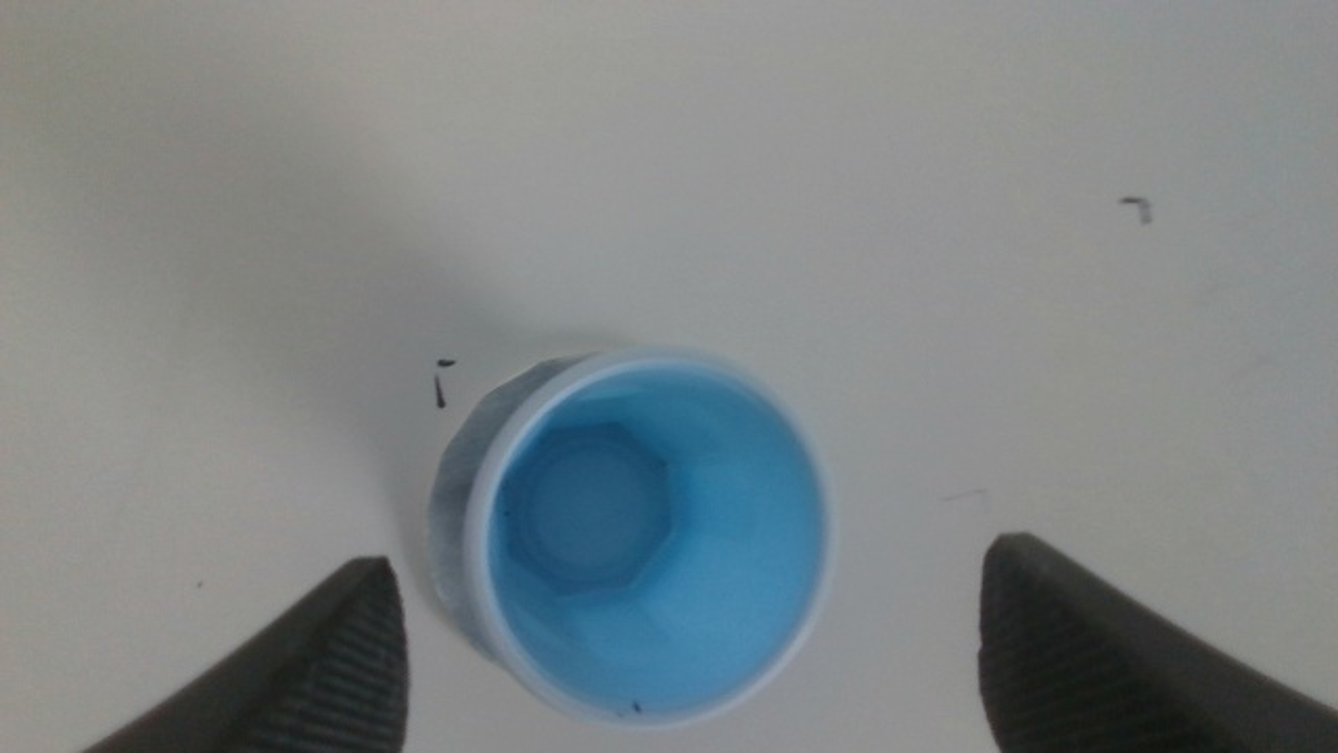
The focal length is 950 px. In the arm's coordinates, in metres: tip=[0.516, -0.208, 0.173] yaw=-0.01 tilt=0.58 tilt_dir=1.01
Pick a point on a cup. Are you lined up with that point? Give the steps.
Cup: at (638, 532)
Where the gripper would land: (532, 563)
Gap right in the picture ≈ 0.027 m
Gap up in the picture ≈ 0.006 m
Picture right, in the arm's axes = (cos(yaw), sin(yaw)) = (cos(-0.01), sin(-0.01)) = (1.000, -0.010)
Picture up, in the arm's axes = (-sin(yaw), cos(yaw)) = (0.010, 1.000)
Move = gap right × picture right + gap up × picture up = 0.027 × (1.000, -0.010) + 0.006 × (0.010, 1.000) = (0.027, 0.006) m
New position = tip + move = (0.516, -0.208) + (0.027, 0.006) = (0.543, -0.202) m
Length of the move = √(0.027² + 0.006²) = 0.028 m
Lined up (within 0.02 m)? 0.028 ≥ 0.02, so no
